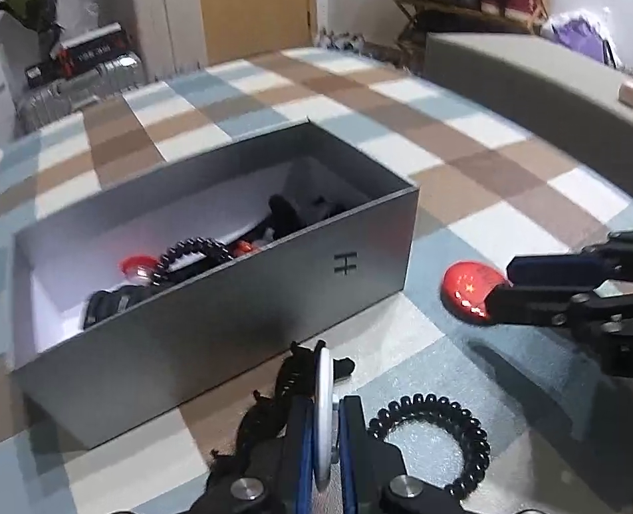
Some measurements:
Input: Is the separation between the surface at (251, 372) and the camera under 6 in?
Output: No
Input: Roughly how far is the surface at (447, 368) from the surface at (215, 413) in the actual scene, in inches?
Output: About 4.3 in
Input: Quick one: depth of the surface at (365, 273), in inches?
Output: About 7.4 in
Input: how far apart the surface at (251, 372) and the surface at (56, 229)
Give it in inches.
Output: About 4.9 in
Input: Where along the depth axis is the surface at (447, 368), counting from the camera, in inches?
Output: About 7.0 in
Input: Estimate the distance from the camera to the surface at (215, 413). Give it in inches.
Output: About 6.5 in
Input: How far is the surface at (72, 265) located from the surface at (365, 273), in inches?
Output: About 6.2 in
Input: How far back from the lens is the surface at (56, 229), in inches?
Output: About 7.2 in
